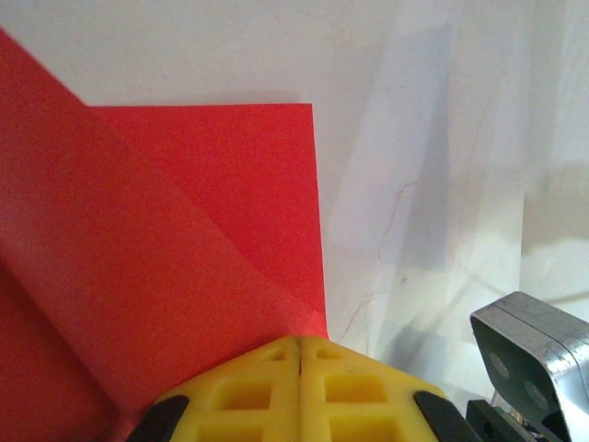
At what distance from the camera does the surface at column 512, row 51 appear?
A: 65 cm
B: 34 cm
B
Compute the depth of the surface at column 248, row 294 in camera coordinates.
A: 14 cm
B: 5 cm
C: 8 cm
C
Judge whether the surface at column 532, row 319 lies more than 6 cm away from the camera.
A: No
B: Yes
B
